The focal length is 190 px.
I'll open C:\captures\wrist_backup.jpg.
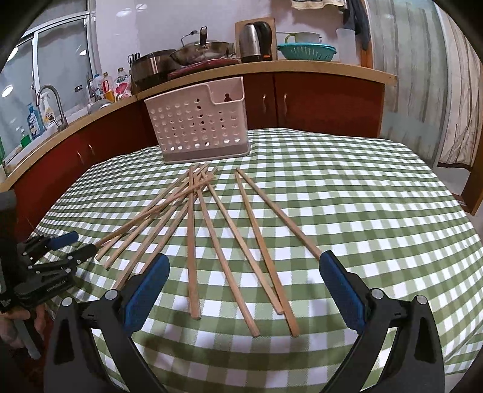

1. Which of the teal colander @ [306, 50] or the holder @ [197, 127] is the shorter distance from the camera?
holder
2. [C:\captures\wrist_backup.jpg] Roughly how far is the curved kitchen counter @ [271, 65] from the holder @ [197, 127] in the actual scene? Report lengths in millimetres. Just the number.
380
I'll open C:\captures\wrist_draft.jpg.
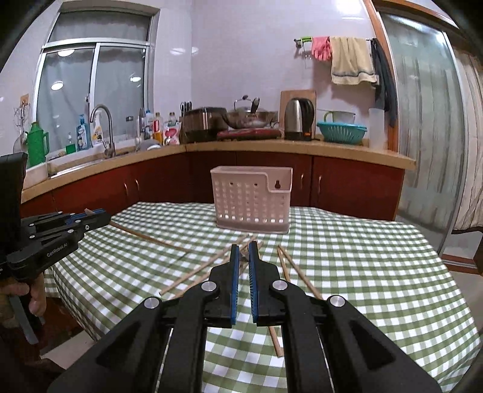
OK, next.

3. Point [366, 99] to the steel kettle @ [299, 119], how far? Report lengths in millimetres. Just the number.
548
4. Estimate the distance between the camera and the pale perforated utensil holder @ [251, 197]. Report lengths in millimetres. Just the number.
409
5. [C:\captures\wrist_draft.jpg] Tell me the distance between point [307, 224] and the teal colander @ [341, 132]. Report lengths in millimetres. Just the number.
622
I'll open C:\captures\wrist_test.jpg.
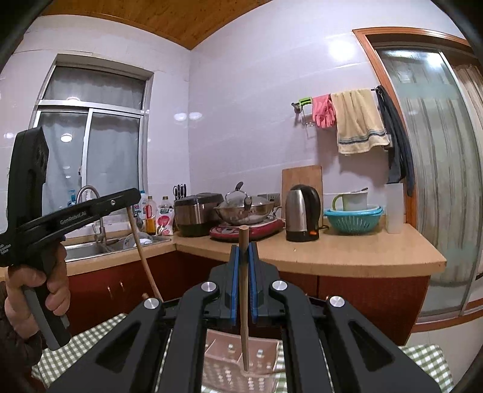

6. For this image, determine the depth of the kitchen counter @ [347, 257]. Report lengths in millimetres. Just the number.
471
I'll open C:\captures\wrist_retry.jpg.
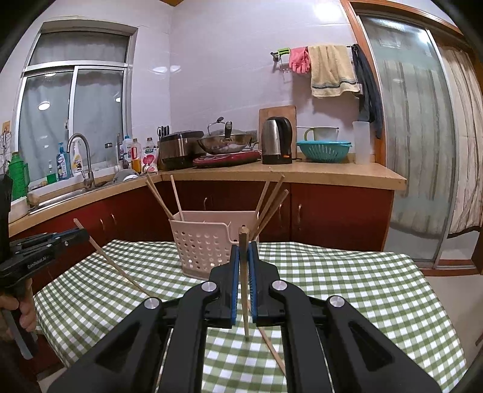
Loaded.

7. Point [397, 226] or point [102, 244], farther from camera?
point [397, 226]
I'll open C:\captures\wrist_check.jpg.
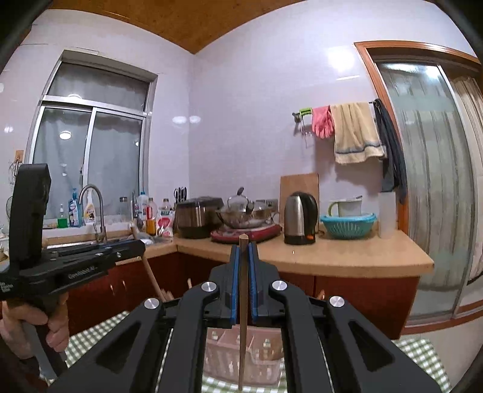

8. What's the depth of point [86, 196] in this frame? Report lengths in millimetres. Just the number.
983
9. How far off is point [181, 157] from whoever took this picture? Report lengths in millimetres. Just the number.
1670
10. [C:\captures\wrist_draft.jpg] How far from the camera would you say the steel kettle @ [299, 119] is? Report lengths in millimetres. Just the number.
818
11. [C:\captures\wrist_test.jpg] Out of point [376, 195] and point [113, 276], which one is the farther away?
point [376, 195]
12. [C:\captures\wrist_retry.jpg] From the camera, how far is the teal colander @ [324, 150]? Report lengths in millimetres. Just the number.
780
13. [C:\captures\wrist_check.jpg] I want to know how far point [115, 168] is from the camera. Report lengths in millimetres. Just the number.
1302
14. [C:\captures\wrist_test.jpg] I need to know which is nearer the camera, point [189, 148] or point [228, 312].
point [228, 312]
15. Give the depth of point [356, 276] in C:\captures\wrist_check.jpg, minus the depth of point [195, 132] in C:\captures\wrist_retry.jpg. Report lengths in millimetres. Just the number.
-657
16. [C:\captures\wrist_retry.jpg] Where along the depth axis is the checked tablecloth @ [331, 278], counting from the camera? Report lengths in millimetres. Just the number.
348
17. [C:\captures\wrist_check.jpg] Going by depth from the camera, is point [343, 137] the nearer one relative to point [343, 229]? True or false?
false
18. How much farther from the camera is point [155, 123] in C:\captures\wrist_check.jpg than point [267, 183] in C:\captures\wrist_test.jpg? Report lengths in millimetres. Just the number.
214
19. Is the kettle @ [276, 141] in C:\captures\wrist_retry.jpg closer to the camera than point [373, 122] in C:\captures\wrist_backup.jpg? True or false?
false
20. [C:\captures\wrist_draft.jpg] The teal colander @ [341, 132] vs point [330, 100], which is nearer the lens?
teal colander @ [341, 132]
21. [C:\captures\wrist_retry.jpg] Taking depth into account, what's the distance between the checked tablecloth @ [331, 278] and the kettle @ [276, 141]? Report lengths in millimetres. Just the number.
648
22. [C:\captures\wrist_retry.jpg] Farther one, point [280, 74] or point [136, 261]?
point [280, 74]
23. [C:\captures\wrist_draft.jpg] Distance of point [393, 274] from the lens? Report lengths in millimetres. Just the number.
245
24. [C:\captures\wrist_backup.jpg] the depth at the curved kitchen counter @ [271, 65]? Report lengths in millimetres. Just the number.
459
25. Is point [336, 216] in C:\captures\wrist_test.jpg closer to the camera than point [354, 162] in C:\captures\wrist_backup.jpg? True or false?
false
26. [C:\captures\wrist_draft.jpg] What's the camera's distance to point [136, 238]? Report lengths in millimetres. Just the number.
417
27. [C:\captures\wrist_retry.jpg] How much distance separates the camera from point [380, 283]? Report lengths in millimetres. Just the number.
290
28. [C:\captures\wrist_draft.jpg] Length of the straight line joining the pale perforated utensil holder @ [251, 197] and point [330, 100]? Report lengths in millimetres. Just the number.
1024
